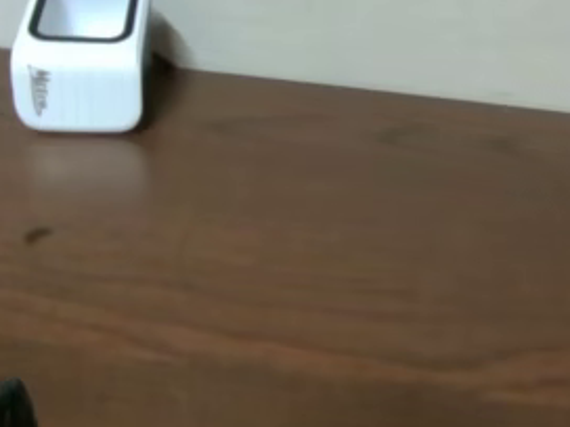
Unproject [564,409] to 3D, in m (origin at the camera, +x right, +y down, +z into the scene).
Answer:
(0.131, 0.091, 0.306)

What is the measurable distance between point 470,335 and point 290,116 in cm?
26.0

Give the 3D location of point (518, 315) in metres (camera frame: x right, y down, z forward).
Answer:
(0.127, 0.055, 0.358)

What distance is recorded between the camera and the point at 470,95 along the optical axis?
0.572m

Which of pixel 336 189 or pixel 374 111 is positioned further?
pixel 374 111

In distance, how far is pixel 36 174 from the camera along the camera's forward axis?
1.514ft

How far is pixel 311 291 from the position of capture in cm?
37.2

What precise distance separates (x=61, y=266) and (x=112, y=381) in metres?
0.092

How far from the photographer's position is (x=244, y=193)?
0.449 metres

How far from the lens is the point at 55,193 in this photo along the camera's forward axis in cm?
44.3

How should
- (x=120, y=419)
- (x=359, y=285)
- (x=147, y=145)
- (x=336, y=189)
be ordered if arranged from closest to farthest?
(x=120, y=419), (x=359, y=285), (x=336, y=189), (x=147, y=145)

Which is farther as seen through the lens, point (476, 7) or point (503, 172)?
point (476, 7)

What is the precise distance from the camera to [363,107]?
56.1 centimetres

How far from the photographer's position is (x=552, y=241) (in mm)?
414

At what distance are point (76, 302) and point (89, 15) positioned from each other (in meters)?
0.246

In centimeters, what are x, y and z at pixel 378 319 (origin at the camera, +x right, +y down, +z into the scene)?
(5.0, 5.5, 35.5)

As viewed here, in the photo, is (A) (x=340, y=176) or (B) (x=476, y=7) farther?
(B) (x=476, y=7)

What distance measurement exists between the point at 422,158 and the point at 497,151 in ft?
0.206

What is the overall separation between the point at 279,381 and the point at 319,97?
314 mm

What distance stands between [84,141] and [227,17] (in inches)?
6.49

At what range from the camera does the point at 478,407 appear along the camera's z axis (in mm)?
307

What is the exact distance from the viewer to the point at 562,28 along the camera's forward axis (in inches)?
20.67

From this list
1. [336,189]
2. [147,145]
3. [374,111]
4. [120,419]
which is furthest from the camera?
[374,111]
